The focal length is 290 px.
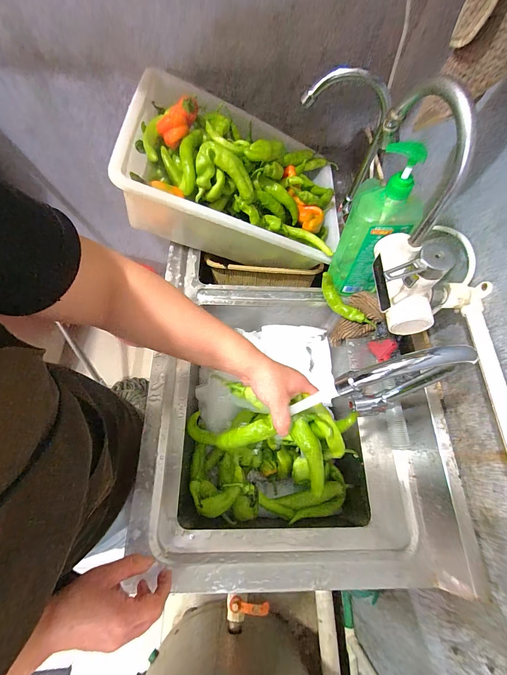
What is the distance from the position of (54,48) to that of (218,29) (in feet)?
1.30

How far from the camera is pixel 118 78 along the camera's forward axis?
2.302 feet

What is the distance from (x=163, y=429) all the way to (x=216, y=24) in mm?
804

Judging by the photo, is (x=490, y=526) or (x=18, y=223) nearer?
(x=18, y=223)

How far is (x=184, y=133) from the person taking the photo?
21.76 inches

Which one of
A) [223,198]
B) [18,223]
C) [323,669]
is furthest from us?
[323,669]

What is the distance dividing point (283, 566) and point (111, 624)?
0.772 feet

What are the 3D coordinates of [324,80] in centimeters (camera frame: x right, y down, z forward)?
(11.2, -40.4, 46.3)

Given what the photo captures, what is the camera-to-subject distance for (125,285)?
1.042 feet

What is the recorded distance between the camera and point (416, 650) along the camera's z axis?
0.58 metres

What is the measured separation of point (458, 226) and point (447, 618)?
2.125 ft

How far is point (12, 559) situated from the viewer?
0.22 meters

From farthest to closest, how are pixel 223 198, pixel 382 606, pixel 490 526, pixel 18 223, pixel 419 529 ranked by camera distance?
1. pixel 382 606
2. pixel 223 198
3. pixel 419 529
4. pixel 490 526
5. pixel 18 223

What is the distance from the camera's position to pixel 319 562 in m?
0.44

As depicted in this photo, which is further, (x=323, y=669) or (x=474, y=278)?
(x=323, y=669)

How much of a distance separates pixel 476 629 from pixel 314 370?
0.48 metres

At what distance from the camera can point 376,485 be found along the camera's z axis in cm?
49.5

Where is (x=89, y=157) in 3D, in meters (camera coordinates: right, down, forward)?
(-0.496, -0.544, 0.892)

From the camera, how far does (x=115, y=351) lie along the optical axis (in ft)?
4.34

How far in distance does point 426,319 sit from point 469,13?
0.31 metres

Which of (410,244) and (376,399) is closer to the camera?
(410,244)

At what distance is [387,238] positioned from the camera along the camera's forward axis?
17.76 inches

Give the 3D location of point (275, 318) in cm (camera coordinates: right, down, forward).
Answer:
(5.0, -4.5, 68.2)
